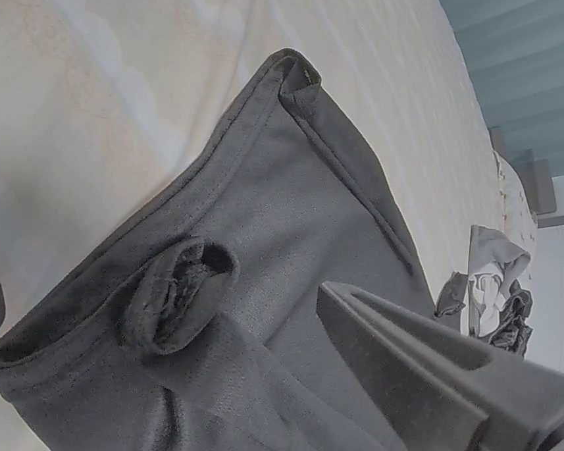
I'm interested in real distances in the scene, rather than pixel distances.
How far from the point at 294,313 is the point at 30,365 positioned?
0.480 ft

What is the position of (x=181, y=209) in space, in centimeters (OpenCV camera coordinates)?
(-4.1, -0.6, 13.8)

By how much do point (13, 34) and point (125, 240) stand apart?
0.09 metres

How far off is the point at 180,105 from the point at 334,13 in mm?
232

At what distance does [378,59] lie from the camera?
1.242ft

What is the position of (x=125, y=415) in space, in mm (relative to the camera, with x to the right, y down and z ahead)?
(-52, 75, 118)

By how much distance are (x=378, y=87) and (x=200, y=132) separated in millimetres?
271

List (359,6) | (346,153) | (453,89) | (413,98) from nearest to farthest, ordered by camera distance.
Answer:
1. (346,153)
2. (359,6)
3. (413,98)
4. (453,89)

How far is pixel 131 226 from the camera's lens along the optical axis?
123mm

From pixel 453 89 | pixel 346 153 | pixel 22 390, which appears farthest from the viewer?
pixel 453 89

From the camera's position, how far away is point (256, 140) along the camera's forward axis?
0.18 m

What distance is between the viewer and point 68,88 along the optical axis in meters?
0.10

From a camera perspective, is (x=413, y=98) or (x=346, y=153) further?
(x=413, y=98)

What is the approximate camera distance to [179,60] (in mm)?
148

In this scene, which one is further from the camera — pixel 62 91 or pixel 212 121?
pixel 212 121

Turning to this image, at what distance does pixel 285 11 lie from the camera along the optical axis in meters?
0.23

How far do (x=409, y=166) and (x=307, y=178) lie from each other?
242 millimetres

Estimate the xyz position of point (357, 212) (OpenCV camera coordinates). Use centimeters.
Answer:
(6.0, -0.9, 28.7)

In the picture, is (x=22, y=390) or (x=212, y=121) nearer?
(x=22, y=390)

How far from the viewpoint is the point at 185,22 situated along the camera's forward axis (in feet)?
0.49

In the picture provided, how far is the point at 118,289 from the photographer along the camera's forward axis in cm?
11.4

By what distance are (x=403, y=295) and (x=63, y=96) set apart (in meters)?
0.36

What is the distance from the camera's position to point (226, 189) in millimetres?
162
